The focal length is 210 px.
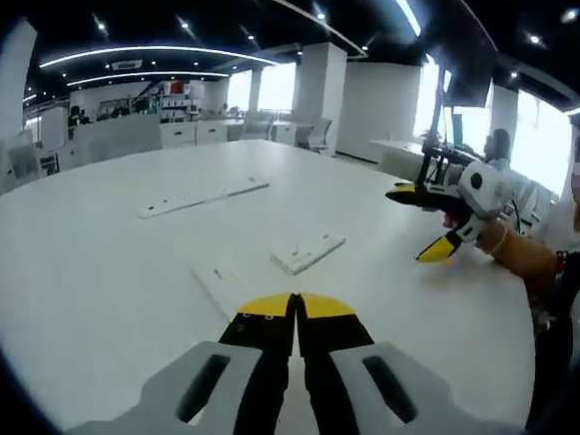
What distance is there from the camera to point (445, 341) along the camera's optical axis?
0.523 ft

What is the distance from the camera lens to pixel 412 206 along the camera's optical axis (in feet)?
1.830

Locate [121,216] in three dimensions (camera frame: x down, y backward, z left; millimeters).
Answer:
(4, -299, 309)

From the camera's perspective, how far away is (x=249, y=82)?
5.395m

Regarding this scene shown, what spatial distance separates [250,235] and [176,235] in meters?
0.118

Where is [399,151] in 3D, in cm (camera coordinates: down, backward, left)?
(-62.4, -178.8, -105.7)

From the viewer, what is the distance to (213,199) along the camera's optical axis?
0.426m

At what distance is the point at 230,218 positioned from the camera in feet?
1.211

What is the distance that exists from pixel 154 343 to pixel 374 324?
0.215 metres

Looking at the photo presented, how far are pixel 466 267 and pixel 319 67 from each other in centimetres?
437.7

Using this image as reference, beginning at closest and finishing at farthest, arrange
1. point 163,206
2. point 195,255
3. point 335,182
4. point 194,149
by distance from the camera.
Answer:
point 195,255 < point 163,206 < point 335,182 < point 194,149

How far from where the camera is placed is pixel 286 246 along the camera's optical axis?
1.024ft

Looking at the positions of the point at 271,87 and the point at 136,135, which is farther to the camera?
the point at 271,87

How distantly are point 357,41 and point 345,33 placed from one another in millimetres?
382

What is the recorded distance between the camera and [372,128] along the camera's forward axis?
13.494 ft

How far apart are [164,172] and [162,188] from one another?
0.151m

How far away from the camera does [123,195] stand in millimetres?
376

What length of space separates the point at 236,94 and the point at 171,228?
6.778m

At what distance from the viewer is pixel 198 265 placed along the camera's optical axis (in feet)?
0.796

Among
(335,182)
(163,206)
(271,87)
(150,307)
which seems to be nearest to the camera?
(150,307)

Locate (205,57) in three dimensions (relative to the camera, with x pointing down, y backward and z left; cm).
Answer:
(-460.1, -450.7, 249.0)

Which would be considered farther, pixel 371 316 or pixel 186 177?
pixel 186 177
